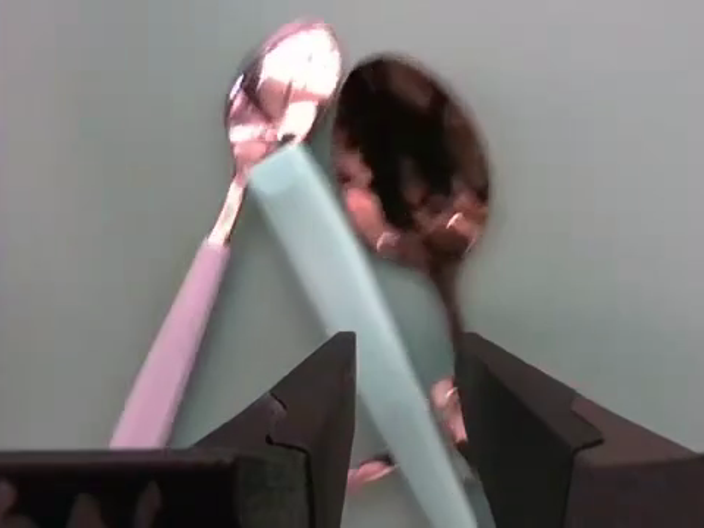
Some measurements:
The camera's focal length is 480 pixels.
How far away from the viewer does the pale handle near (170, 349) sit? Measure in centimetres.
14.6 cm
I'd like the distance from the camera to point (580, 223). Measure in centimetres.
12.1 cm
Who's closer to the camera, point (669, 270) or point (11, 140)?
point (669, 270)
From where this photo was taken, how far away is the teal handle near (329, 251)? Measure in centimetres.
13.0 cm
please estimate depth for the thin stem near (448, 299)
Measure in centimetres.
12.8 cm
